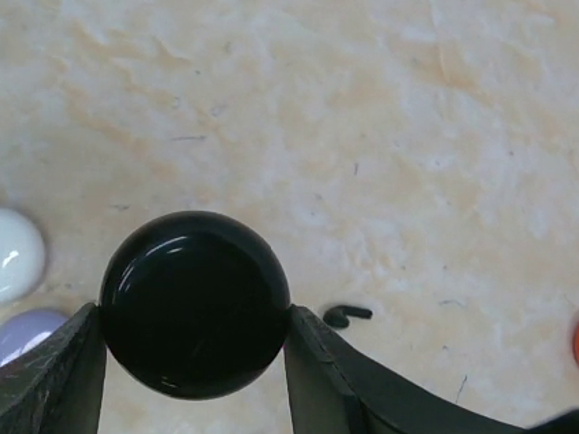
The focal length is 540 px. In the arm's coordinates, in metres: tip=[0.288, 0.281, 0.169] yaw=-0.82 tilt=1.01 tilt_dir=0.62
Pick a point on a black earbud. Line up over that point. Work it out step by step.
Black earbud: pixel (336, 314)
Spot straight below the gripper: (202, 315)
Error right in the picture: about 0.106 m
Error up in the picture: about -0.001 m
Picture right, in the arm's axes = (cos(yaw), sin(yaw)) = (cos(-0.82), sin(-0.82)) = (0.682, -0.731)
Picture up, in the arm's axes = (-sin(yaw), cos(yaw)) = (0.731, 0.682)
Move = error right * picture right + error up * picture up = 0.106 * (0.682, -0.731) + (-0.001) * (0.731, 0.682) = (0.072, -0.078) m
Target = tip + move = (0.288, 0.281) + (0.072, -0.078) = (0.360, 0.203) m
Distance to move = sqrt(0.072^2 + (-0.078)^2) = 0.106 m
Already lined up (within 0.02 m)? 0.106 >= 0.02, so no
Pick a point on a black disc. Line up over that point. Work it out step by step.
Black disc: pixel (193, 289)
Spot straight below the gripper: (202, 315)
Error right in the picture: about -0.007 m
Error up in the picture: about 0.006 m
Picture right, in the arm's axes = (cos(yaw), sin(yaw)) = (cos(-0.82), sin(-0.82)) = (0.682, -0.731)
Picture up, in the arm's axes = (-sin(yaw), cos(yaw)) = (0.731, 0.682)
Move = error right * picture right + error up * picture up = -0.007 * (0.682, -0.731) + 0.006 * (0.731, 0.682) = (0.000, 0.009) m
Target = tip + move = (0.288, 0.281) + (0.000, 0.009) = (0.288, 0.290) m
Distance to move = sqrt(0.000^2 + 0.009^2) = 0.009 m
Already lined up (within 0.02 m)? 0.009 < 0.02, so yes
